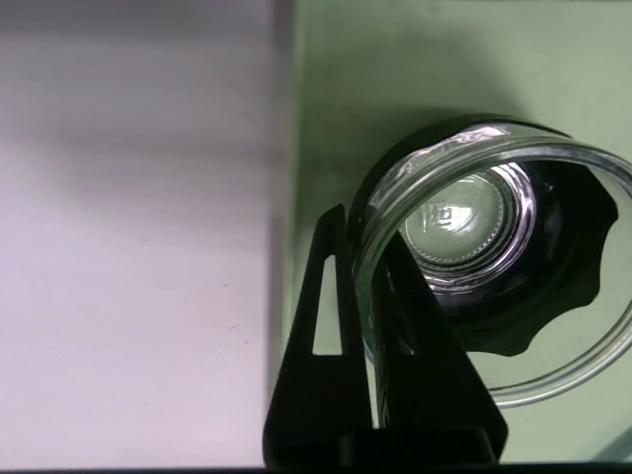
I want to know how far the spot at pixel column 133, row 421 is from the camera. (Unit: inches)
I'd say 7.6 in.
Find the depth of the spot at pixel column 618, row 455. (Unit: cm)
That's 20.5 cm.
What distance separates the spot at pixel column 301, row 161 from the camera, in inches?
Approximately 5.5 in.
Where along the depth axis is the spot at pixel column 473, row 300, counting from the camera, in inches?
Its depth is about 5.6 in.
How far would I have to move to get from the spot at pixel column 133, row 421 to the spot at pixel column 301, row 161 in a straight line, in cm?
Straight line: 14.5 cm.
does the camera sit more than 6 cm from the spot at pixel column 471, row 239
Yes.
